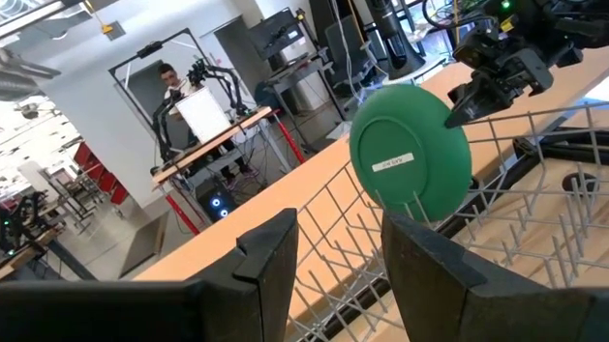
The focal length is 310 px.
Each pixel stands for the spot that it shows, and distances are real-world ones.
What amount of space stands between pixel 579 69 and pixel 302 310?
0.91m

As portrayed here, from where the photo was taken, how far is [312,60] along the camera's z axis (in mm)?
3057

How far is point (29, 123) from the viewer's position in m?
4.14

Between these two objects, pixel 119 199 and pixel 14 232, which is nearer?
pixel 14 232

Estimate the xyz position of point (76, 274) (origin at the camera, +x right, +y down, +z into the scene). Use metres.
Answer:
(-2.065, 0.942, 2.820)

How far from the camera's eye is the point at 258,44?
287.8 centimetres

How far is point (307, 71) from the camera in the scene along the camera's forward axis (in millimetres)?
3054

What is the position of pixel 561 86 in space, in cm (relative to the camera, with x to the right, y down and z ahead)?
(63.7, -21.0, 76.4)

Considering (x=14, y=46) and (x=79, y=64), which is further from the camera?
(x=79, y=64)

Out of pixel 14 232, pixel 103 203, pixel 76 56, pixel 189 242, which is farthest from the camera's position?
pixel 103 203

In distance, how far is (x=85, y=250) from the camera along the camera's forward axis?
14.601 feet

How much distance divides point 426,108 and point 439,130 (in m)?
0.04

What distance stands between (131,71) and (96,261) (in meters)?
2.40

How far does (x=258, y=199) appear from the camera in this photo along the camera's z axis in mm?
1138

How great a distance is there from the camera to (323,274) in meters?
0.63

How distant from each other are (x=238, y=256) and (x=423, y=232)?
5.0cm

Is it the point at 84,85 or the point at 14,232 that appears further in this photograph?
the point at 84,85

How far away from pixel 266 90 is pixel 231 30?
5.290ft

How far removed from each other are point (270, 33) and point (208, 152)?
122.8cm

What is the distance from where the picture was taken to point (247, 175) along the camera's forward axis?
3400 millimetres

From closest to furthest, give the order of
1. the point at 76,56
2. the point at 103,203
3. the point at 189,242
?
the point at 189,242 < the point at 76,56 < the point at 103,203

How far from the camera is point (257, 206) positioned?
1087 mm

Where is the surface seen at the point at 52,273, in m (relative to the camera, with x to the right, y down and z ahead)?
(-2.104, 0.863, 2.610)
